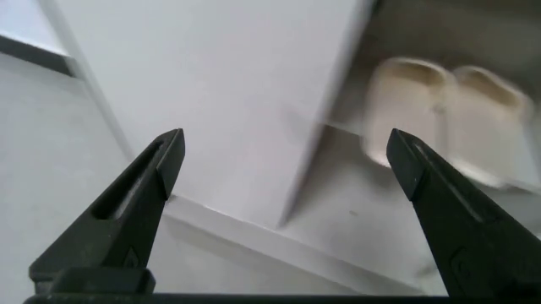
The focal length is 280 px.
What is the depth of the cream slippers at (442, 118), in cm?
35.6
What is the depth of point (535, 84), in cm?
36.8
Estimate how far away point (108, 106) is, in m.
0.357
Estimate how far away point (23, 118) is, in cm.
74.1
